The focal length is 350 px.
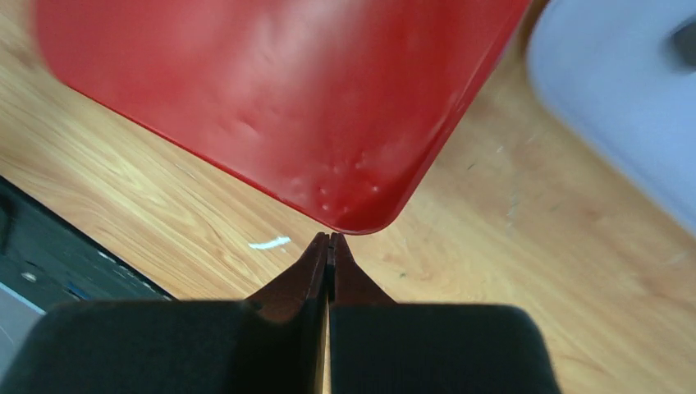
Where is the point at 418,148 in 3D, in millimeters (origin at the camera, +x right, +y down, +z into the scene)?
(27, -17, 131)

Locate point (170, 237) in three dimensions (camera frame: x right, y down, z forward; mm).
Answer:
(-137, 33, 275)

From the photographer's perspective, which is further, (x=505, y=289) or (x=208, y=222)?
(x=208, y=222)

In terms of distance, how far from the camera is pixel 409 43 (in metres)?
0.119

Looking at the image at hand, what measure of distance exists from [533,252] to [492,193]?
0.046 meters

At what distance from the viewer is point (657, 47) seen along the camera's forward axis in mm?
154

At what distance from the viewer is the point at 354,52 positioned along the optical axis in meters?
0.124

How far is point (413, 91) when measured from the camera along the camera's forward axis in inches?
4.90

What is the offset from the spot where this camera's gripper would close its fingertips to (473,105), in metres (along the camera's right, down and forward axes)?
(0.073, -0.067, 0.036)

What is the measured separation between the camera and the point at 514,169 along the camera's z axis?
0.193m

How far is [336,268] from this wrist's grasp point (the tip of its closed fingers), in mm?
48

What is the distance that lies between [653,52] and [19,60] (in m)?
0.373

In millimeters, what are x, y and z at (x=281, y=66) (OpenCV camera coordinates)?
(-23, -48, 132)

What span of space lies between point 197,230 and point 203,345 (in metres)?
0.255

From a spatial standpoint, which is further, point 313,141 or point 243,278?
point 243,278

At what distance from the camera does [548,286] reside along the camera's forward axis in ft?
0.708

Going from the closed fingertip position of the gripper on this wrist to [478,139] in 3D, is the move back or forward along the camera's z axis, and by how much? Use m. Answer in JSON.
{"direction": "forward", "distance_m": 0.042}

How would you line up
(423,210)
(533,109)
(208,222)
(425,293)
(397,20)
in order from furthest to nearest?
(208,222), (425,293), (423,210), (533,109), (397,20)

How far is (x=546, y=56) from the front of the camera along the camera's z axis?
6.48 inches

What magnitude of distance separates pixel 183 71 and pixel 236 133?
32 millimetres

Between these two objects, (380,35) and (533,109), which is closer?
(380,35)

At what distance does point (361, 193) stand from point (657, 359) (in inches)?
8.96

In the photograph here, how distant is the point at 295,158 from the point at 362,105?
3.5 cm

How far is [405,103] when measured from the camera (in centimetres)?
12.7

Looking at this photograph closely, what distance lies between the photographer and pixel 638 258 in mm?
196

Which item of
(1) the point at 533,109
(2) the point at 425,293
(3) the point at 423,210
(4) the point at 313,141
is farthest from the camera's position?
(2) the point at 425,293

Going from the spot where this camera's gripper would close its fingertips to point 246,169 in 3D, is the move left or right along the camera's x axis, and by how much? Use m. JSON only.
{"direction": "left", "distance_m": 0.036}
